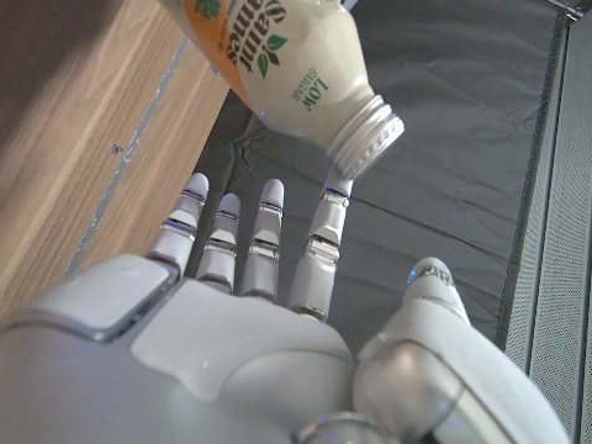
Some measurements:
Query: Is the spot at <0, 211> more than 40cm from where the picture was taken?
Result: no
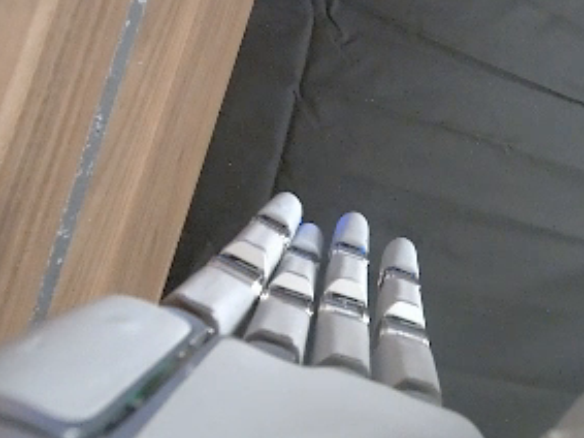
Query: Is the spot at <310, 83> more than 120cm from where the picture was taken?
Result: no
